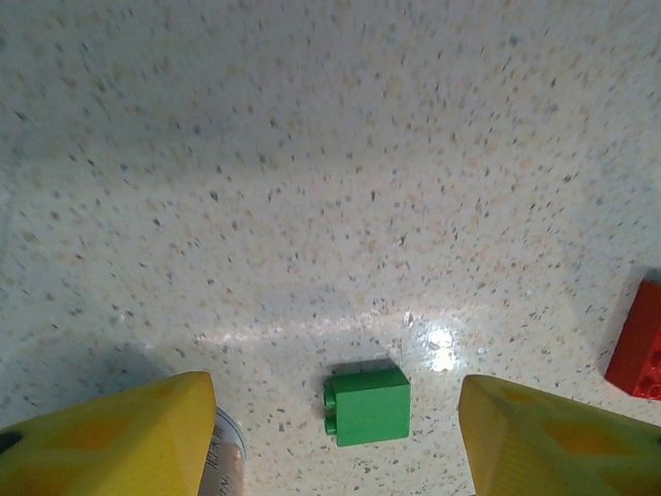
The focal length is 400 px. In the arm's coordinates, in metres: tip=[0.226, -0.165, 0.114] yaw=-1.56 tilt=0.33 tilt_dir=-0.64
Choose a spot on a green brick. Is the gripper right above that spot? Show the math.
Green brick: pixel (368, 406)
Spot straight below the gripper: (292, 274)
Gap right in the image ≈ 0.035 m
Gap up in the image ≈ -0.066 m
Image right, in the arm's axes = (cos(yaw), sin(yaw)) = (cos(-1.56), sin(-1.56)) = (0.011, -1.000)
Image up, in the arm's axes = (-sin(yaw), cos(yaw)) = (1.000, 0.011)
Move = gap right · image right + gap up · image up = 0.035 · (0.011, -1.000) + (-0.066) · (1.000, 0.011) = (-0.066, -0.036) m
New position = tip + move = (0.226, -0.165) + (-0.066, -0.036) = (0.160, -0.201) m
Length of the move = √((-0.066)² + (-0.036)²) = 0.075 m
Lined up (within 0.02 m)? 0.075 ≥ 0.02, so no
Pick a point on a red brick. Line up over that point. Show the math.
Red brick: pixel (637, 342)
Spot straight below the gripper: (292, 274)
Gap right in the image ≈ 0.194 m
Gap up in the image ≈ -0.047 m
Image right, in the arm's axes = (cos(yaw), sin(yaw)) = (cos(-1.56), sin(-1.56)) = (0.011, -1.000)
Image up, in the arm's axes = (-sin(yaw), cos(yaw)) = (1.000, 0.011)
Move = gap right · image right + gap up · image up = 0.194 · (0.011, -1.000) + (-0.047) · (1.000, 0.011) = (-0.045, -0.195) m
New position = tip + move = (0.226, -0.165) + (-0.045, -0.195) = (0.181, -0.360) m
Length of the move = √((-0.045)² + (-0.195)²) = 0.200 m
Lined up already (within 0.02 m)? 0.200 ≥ 0.02, so no
